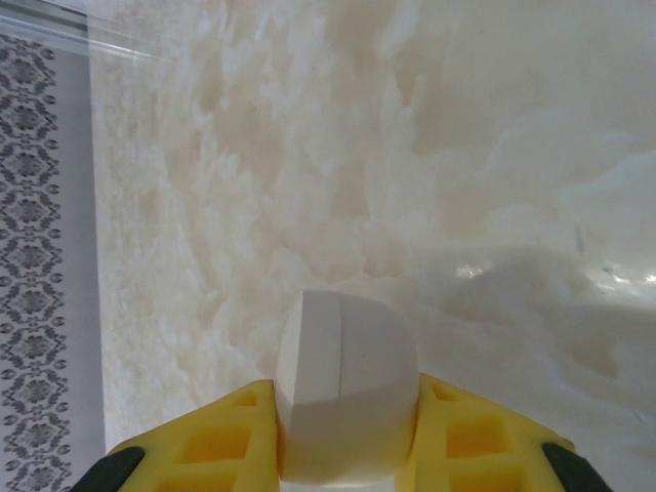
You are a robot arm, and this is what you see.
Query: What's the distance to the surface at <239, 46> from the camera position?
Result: 228 mm.
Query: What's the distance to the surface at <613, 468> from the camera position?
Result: 99 mm.
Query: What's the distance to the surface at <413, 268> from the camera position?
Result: 143 mm.
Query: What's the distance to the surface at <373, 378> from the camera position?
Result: 77 mm.
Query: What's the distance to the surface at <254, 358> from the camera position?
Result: 230 mm.
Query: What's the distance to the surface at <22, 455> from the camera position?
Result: 523 mm.
